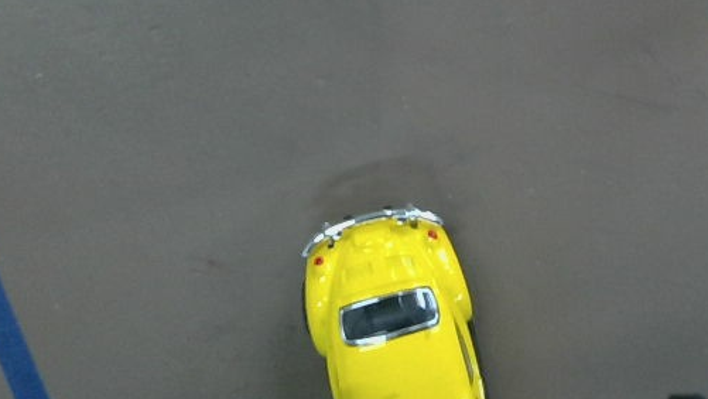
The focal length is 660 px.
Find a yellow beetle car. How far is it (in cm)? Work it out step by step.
Pixel: (387, 302)
Endpoints: (331, 387), (475, 354)
Size in the image = sqrt((475 - 331)**2 + (387 - 354)**2) = 148 px
Actual size ~ 3.9 cm
Distance = focal length * actual size / size in the image = 660 * 3.9 / 148 = 17.4 cm
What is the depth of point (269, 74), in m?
0.19
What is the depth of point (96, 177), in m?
0.19
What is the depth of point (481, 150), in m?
0.20
